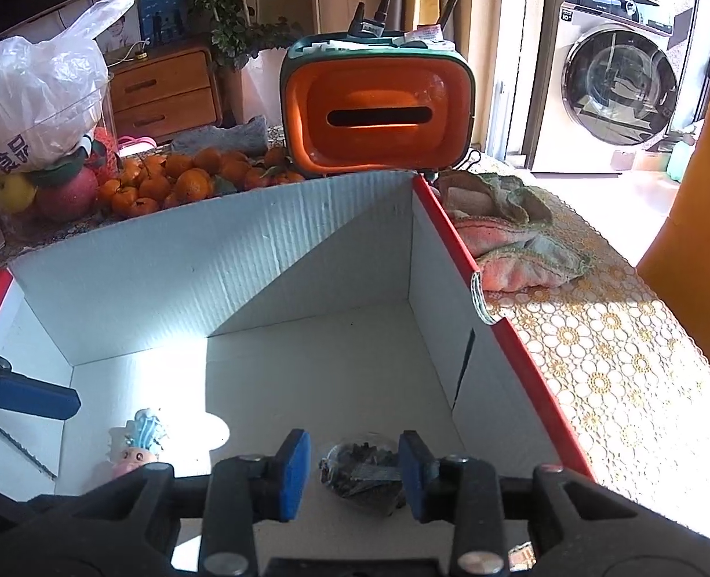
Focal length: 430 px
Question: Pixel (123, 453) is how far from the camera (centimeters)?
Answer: Approximately 20.6 cm.

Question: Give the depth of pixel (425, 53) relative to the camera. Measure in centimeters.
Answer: That's 35.6 cm.

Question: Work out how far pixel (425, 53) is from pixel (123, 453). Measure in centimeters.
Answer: ~39.7 cm

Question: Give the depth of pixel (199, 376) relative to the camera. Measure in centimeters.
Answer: The depth is 27.9 cm.

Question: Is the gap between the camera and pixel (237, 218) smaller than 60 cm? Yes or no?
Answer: yes

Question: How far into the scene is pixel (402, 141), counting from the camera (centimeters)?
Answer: About 41.7 cm from the camera.

